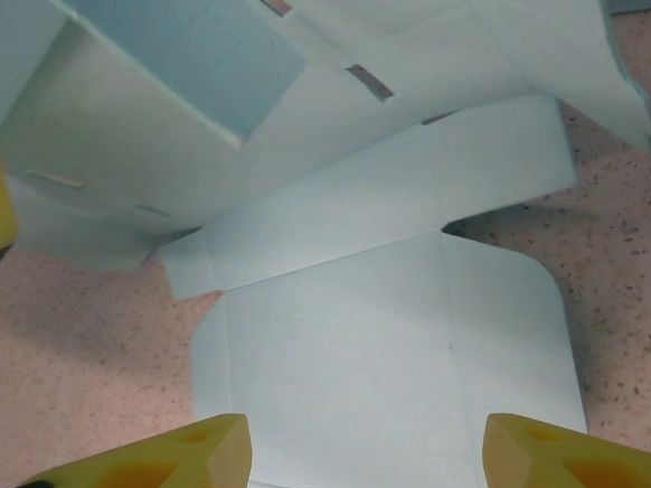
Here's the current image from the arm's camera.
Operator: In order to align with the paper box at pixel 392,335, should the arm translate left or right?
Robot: Right.
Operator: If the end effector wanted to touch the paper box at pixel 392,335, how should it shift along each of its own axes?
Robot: Right by 0.012 m / down by 0.036 m / forward by 0.090 m.
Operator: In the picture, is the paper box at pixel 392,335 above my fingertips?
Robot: Yes.
